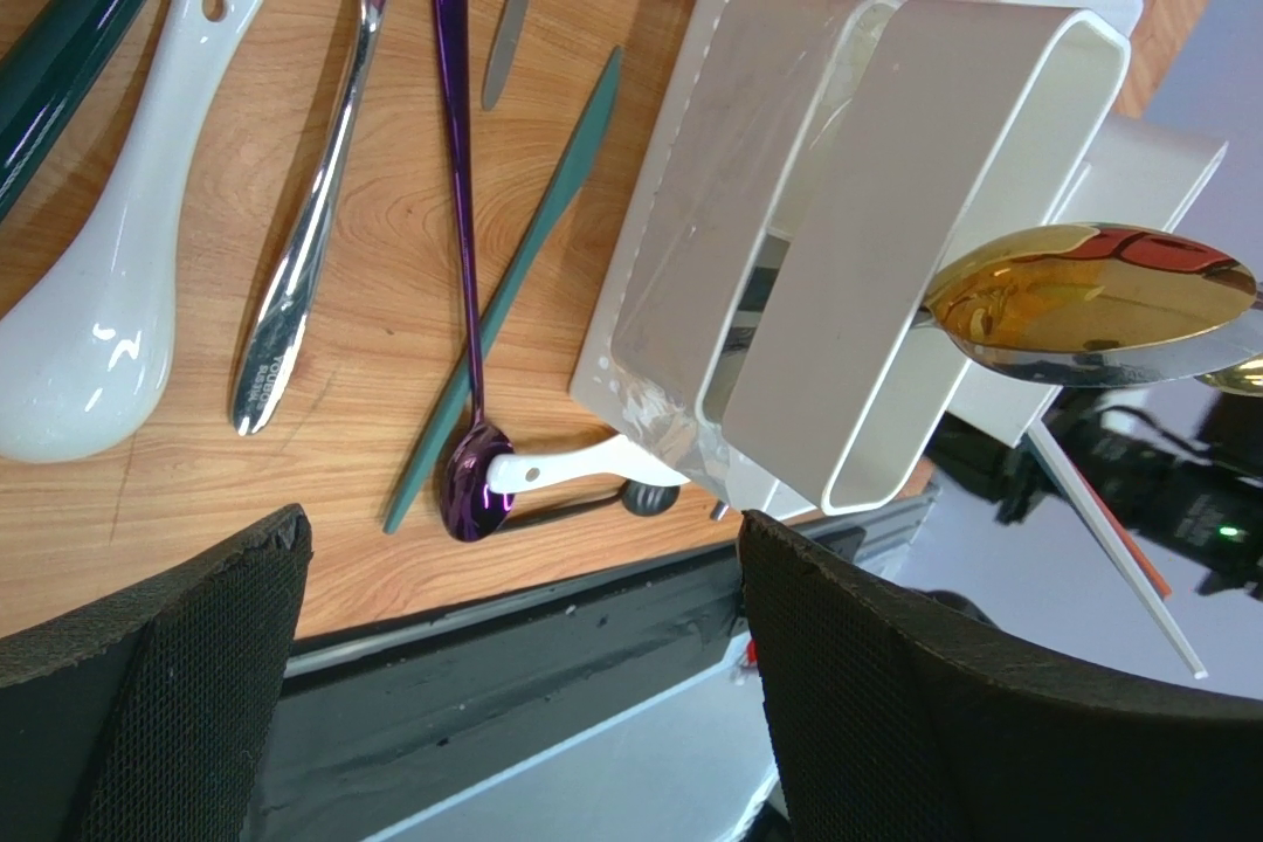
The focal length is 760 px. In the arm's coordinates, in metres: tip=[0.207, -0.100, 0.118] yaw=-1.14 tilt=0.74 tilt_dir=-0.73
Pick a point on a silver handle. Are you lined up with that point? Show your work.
Silver handle: pixel (292, 282)
Where the gripper would land if it went straight down: (280, 324)
Gap right in the image ≈ 0.005 m
Gap up in the image ≈ 0.012 m
Image right, in the arm's axes = (cos(yaw), sin(yaw)) = (cos(-1.14), sin(-1.14)) = (0.418, -0.909)
Image up, in the arm's axes = (-sin(yaw), cos(yaw)) = (0.909, 0.418)
Move = gap right × image right + gap up × image up = 0.005 × (0.418, -0.909) + 0.012 × (0.909, 0.418) = (0.013, 0.000) m
Goal = tip + move = (0.207, -0.100) + (0.013, 0.000) = (0.220, -0.100) m
Distance to move = √(0.013² + 0.000²) = 0.013 m
Lined up (within 0.02 m)? 0.013 < 0.02, so yes
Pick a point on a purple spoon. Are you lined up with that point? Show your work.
Purple spoon: pixel (463, 212)
Where the gripper would land if it went straight down: (280, 324)
Gap right in the image ≈ 0.066 m
Gap up in the image ≈ 0.019 m
Image right, in the arm's axes = (cos(yaw), sin(yaw)) = (cos(-1.14), sin(-1.14)) = (0.418, -0.909)
Image up, in the arm's axes = (-sin(yaw), cos(yaw)) = (0.909, 0.418)
Move = gap right × image right + gap up × image up = 0.066 × (0.418, -0.909) + 0.019 × (0.909, 0.418) = (0.045, -0.052) m
Goal = tip + move = (0.207, -0.100) + (0.045, -0.052) = (0.252, -0.152) m
Distance to move = √(0.045² + (-0.052)²) = 0.069 m
Lined up (within 0.02 m)? 0.069 ≥ 0.02, so no
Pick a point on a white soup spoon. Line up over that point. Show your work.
White soup spoon: pixel (82, 352)
Where the gripper would land if it went straight down: (280, 324)
Gap right in the image ≈ -0.052 m
Gap up in the image ≈ 0.015 m (measured parallel to the ground, though from here the point appears below the landing spot)
Image right, in the arm's axes = (cos(yaw), sin(yaw)) = (cos(-1.14), sin(-1.14)) = (0.418, -0.909)
Image up, in the arm's axes = (-sin(yaw), cos(yaw)) = (0.909, 0.418)
Move = gap right × image right + gap up × image up = -0.052 × (0.418, -0.909) + 0.015 × (0.909, 0.418) = (-0.008, 0.054) m
Goal = tip + move = (0.207, -0.100) + (-0.008, 0.054) = (0.199, -0.046) m
Distance to move = √((-0.008)² + 0.054²) = 0.055 m
Already lined up (within 0.02 m)? 0.055 ≥ 0.02, so no
